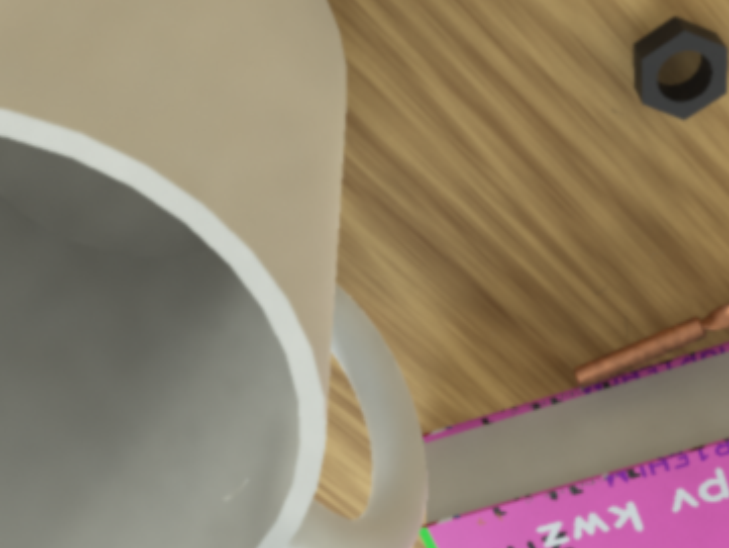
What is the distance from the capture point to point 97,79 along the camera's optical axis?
0.397 ft

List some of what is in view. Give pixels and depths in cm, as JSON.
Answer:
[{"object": "nut", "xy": [689, 89], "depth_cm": 21.3}, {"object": "mug", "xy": [41, 308], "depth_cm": 21.2}]

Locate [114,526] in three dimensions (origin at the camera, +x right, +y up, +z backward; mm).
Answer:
(-38, -39, -168)

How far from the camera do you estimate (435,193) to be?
0.756 ft

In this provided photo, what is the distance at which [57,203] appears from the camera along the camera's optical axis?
228 millimetres

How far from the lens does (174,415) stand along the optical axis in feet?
0.615

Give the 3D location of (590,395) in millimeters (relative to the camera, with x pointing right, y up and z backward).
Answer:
(53, -28, -257)

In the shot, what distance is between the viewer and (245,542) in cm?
14.7

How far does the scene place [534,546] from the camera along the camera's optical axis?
24.4 centimetres

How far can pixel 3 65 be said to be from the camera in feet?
0.385

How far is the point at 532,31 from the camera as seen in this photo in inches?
8.30
